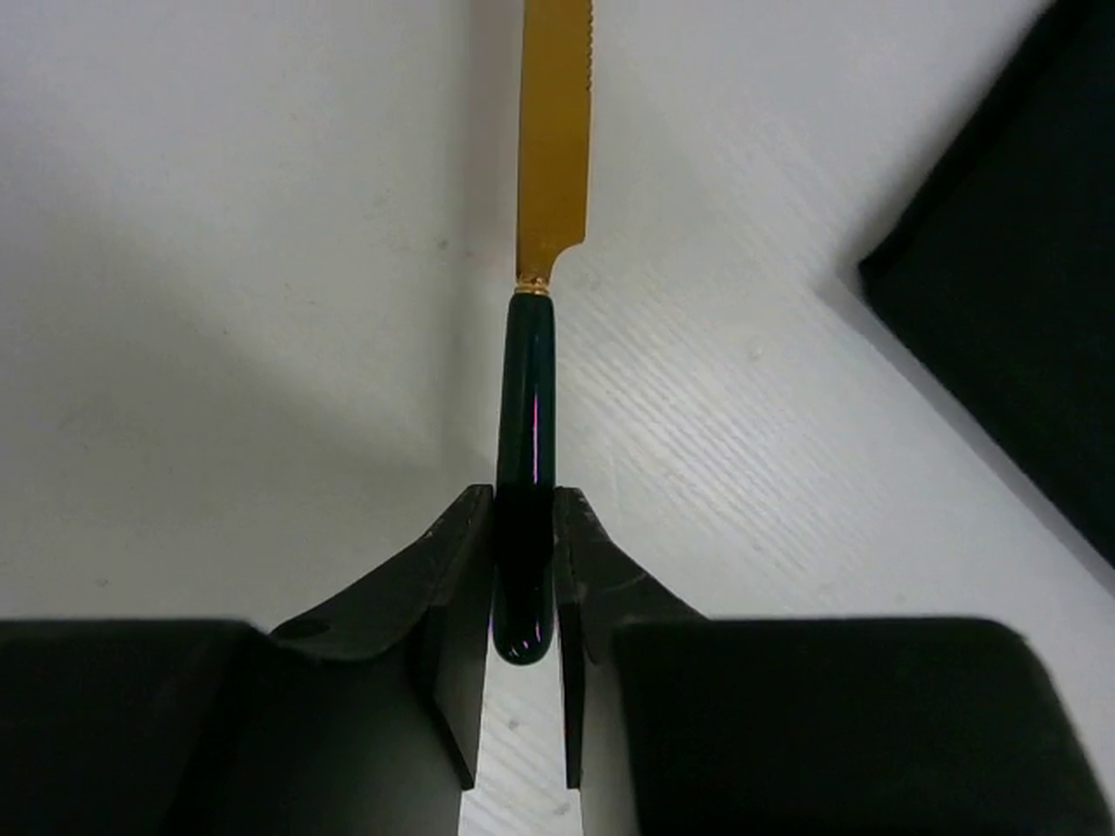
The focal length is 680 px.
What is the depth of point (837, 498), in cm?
20.3
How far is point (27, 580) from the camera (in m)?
0.153
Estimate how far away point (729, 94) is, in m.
0.181
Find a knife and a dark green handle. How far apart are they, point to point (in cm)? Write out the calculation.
Knife: pixel (554, 96), depth ≈ 14.2 cm
Dark green handle: pixel (525, 465), depth ≈ 14.1 cm
Gap across the image ≈ 7.8 cm
Depth gap = 14.2 - 14.1 = 0.1 cm
Total distance = sqrt(gap across the image^2 + depth gap^2) = sqrt(7.8^2 + 0.1^2) = 7.8 cm
